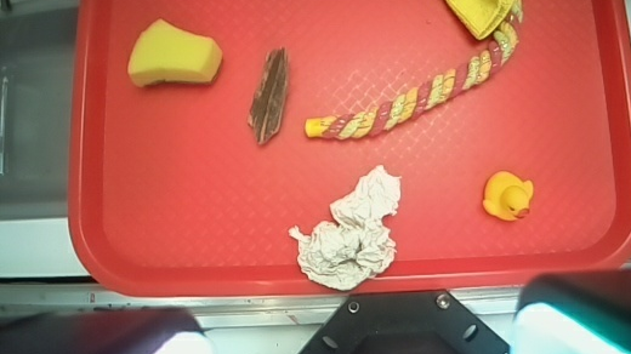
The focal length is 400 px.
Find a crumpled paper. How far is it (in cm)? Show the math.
Position in the image: (348, 234)
Endpoints: (305, 273), (399, 205)
Apparent span = sqrt((399 - 305)**2 + (273 - 205)**2) = 116 px
Physical span ~ 8.0 cm
Distance = focal length * physical span / apparent span = 400 * 8.0 / 116 = 27.6 cm
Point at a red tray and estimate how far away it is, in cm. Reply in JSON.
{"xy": [220, 239], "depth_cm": 29.0}
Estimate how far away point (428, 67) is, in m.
0.301
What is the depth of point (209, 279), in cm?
27.8
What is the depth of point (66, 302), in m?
0.292
